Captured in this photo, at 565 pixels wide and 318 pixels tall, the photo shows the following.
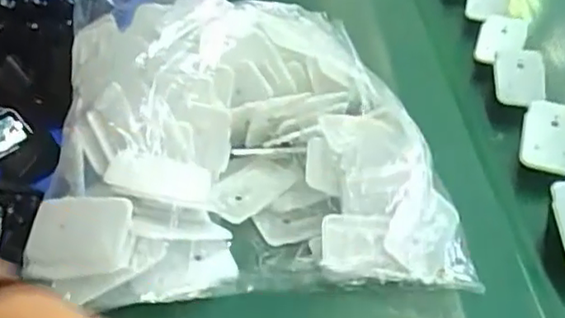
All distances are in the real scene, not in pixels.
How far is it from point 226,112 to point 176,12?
11.5cm

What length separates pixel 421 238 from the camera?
42.9cm

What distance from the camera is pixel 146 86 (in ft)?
1.537

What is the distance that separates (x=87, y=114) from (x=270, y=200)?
0.146 meters

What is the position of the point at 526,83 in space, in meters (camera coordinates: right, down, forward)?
(0.208, -0.065, 0.563)

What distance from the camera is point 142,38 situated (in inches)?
20.05

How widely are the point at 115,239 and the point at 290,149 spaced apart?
0.525 feet

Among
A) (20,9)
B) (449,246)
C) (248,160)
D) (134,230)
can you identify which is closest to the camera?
(134,230)

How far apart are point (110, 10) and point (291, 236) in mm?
280

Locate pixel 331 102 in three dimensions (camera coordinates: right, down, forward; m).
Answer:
(0.038, -0.044, 0.507)

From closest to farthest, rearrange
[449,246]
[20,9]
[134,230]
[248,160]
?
1. [134,230]
2. [449,246]
3. [248,160]
4. [20,9]

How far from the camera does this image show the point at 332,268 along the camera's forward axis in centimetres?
41.3

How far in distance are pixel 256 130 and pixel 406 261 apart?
0.167 meters

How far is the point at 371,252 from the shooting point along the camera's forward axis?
0.418 m

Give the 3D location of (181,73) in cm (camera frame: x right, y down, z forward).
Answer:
(-7.6, -6.4, 48.2)

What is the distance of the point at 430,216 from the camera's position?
437 millimetres

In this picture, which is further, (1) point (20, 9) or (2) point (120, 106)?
(1) point (20, 9)

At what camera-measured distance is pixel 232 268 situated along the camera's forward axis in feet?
1.347

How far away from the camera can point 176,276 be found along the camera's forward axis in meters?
0.386

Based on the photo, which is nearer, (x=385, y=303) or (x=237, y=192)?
(x=385, y=303)

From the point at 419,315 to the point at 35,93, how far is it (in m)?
0.508

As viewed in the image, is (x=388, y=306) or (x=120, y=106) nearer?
(x=388, y=306)

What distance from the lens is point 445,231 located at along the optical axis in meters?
0.439
